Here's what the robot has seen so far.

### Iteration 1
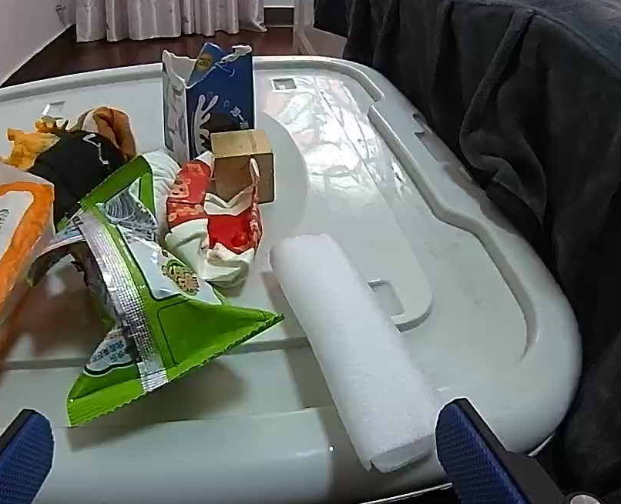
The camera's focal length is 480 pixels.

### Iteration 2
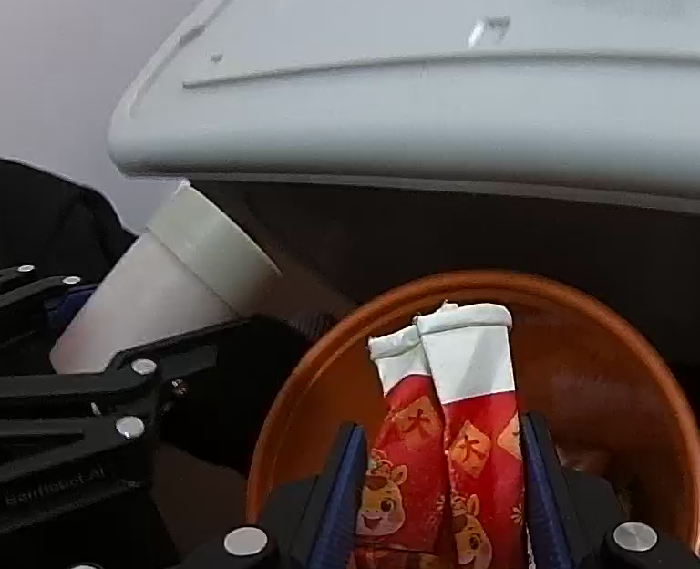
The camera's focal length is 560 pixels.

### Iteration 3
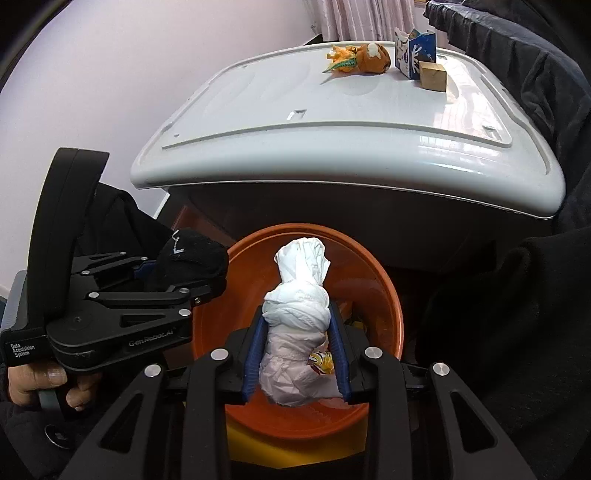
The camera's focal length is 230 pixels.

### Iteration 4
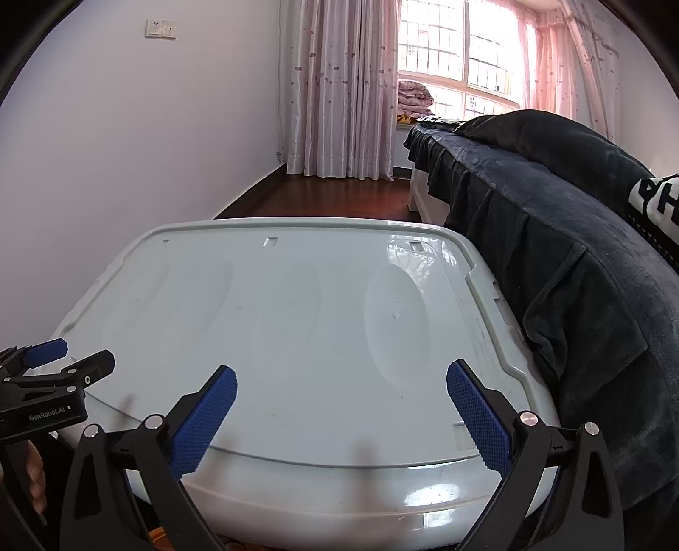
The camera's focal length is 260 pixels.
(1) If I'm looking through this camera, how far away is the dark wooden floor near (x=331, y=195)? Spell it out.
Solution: Sixty-four inches.
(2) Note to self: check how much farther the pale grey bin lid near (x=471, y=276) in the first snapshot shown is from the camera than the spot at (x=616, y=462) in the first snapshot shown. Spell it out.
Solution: Four inches.
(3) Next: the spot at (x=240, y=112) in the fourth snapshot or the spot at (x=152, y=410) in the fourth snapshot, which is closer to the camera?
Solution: The spot at (x=152, y=410) in the fourth snapshot.
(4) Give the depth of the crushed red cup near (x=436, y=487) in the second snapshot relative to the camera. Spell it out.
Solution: Four inches.
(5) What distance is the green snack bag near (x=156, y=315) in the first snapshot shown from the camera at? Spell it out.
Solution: Six inches.
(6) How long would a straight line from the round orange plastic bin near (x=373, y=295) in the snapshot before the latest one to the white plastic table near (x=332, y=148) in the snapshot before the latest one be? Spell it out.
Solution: Seven inches.
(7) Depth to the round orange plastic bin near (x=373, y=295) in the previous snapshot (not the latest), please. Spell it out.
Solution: Ten inches.
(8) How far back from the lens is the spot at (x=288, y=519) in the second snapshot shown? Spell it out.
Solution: Three inches.
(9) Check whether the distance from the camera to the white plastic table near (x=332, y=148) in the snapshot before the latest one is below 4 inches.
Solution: No.
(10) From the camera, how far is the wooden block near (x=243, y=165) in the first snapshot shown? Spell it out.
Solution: Eleven inches.
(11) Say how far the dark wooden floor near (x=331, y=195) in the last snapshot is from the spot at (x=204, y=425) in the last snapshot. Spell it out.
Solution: Sixty-seven inches.
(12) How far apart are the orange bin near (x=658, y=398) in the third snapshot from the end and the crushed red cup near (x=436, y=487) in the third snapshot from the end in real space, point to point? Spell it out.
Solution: Seven inches.
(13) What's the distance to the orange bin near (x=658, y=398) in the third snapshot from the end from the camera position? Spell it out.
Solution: Nine inches.
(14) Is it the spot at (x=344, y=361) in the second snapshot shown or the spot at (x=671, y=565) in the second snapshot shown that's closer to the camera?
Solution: The spot at (x=671, y=565) in the second snapshot shown.
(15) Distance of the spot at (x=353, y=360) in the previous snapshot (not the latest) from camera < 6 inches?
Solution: Yes.
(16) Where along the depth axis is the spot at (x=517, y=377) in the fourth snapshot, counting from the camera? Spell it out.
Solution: Eight inches.
